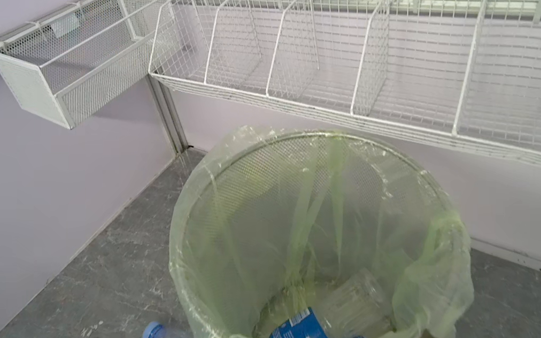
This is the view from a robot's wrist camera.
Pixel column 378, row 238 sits 46 cm from the camera.
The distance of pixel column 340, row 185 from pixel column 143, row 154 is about 58 cm.
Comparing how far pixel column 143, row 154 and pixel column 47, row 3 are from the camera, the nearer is pixel column 47, row 3.
